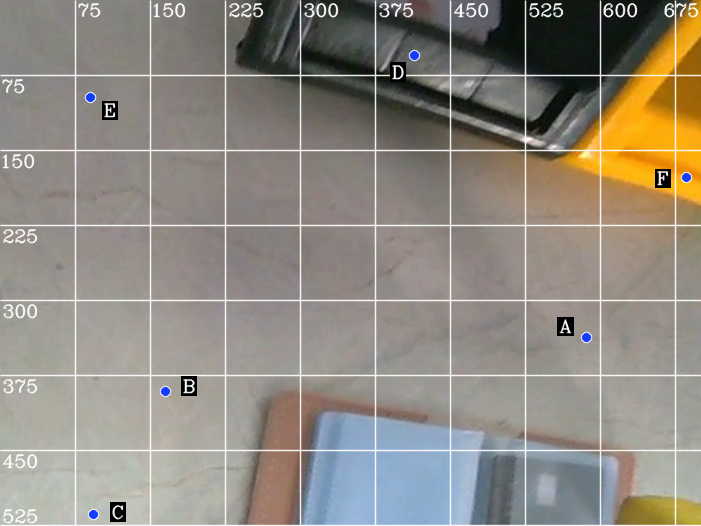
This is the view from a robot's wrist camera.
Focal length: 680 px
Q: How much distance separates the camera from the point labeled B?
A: 8.0 inches
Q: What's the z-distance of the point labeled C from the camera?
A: 7.5 inches
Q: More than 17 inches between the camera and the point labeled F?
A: No
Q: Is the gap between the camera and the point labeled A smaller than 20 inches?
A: Yes
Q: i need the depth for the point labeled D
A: 8.2 inches
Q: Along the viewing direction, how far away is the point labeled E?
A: 7.9 inches
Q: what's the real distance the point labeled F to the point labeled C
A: 9.3 inches
